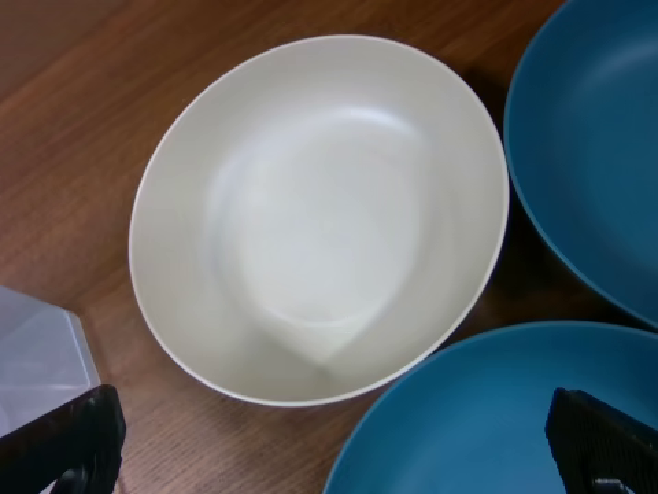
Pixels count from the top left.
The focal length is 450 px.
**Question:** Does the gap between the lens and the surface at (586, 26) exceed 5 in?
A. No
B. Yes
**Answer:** B. Yes

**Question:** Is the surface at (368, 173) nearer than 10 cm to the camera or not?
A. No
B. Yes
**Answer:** A. No

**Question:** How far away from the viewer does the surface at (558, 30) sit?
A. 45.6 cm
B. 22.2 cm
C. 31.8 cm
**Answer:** B. 22.2 cm

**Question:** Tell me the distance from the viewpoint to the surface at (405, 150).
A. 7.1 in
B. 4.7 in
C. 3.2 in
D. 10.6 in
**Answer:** D. 10.6 in

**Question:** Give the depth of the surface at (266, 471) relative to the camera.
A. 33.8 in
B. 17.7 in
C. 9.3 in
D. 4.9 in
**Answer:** C. 9.3 in

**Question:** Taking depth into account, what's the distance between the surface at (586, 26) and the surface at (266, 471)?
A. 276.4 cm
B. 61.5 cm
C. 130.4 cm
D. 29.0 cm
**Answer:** D. 29.0 cm

